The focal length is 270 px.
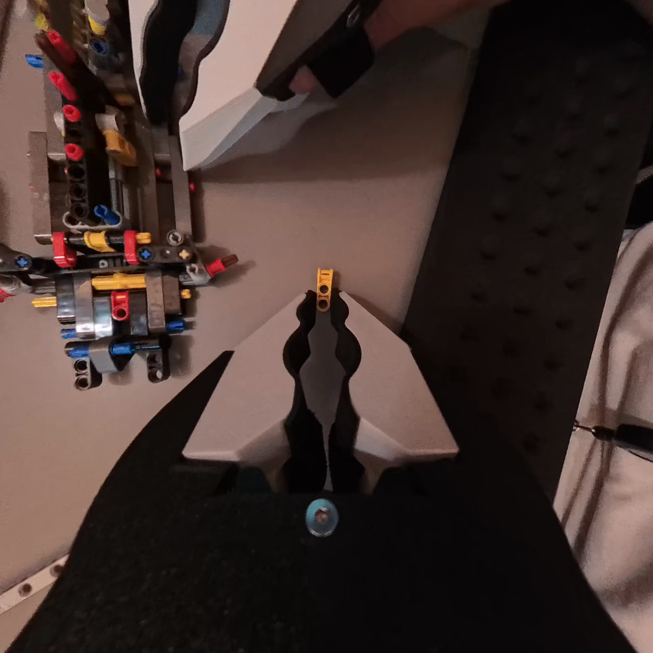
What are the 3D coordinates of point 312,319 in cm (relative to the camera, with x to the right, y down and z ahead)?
(-0.7, -0.3, 13.3)

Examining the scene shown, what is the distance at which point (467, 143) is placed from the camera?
0.491 ft

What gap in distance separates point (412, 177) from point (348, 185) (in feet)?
0.125

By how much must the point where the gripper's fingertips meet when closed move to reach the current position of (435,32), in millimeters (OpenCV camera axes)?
(64, -159, 9)

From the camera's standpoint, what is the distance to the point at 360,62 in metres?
0.107

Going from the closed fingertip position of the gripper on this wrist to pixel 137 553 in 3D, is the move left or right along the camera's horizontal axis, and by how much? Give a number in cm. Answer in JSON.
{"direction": "left", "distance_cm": 3.1}

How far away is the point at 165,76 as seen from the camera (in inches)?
4.85

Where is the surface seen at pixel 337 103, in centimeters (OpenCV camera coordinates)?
(0.7, -12.8, 15.7)

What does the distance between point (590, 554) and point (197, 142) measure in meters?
0.280

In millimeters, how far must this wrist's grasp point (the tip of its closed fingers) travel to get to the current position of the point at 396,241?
53

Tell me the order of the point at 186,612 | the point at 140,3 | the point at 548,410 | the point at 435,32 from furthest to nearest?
the point at 435,32, the point at 548,410, the point at 140,3, the point at 186,612

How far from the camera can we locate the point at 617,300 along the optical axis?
15.4 cm

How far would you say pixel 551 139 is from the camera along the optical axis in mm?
143

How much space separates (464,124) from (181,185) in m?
0.159

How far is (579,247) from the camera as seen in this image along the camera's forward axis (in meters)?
0.143

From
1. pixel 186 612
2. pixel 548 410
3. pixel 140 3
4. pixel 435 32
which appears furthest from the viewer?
pixel 435 32

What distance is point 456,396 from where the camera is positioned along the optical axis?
3.12 inches

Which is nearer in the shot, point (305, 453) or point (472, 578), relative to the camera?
point (472, 578)

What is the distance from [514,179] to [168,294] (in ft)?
0.614

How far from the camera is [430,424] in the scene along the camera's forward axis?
0.071 m

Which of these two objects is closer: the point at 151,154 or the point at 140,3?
the point at 140,3

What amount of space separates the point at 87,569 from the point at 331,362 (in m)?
0.117

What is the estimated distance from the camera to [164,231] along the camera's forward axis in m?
0.142

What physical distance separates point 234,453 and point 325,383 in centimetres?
9.1

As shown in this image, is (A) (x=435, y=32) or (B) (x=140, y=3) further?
(A) (x=435, y=32)

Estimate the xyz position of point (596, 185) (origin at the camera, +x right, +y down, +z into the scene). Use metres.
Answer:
(0.142, -0.074, 0.144)

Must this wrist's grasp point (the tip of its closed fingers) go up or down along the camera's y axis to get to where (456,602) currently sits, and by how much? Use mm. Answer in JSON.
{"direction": "down", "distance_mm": 55}
